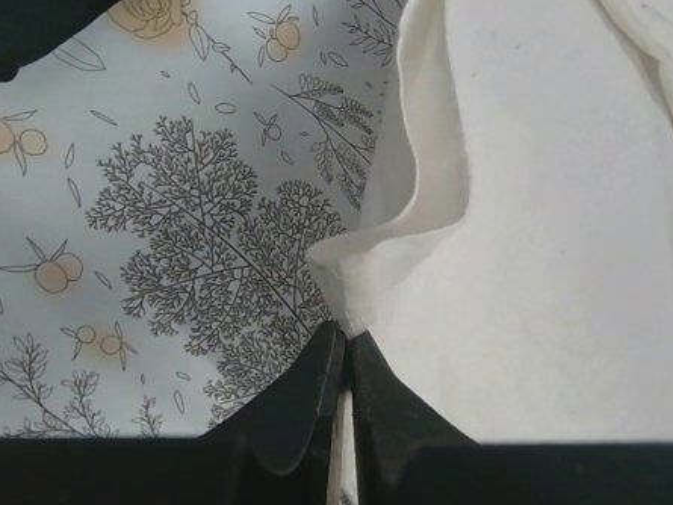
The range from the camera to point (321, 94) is 0.232 meters.
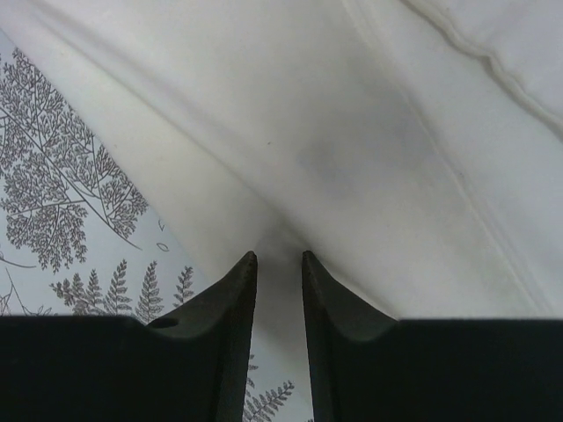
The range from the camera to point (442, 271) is 0.139 meters.
